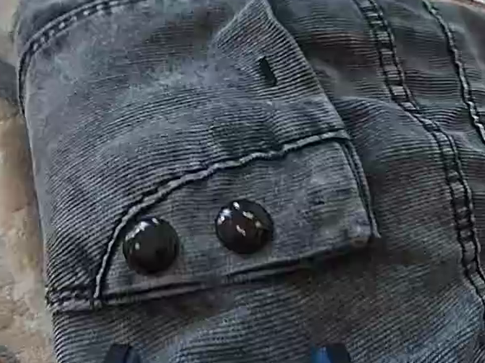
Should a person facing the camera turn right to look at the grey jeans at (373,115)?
No

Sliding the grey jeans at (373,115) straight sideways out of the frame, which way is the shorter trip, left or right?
Right

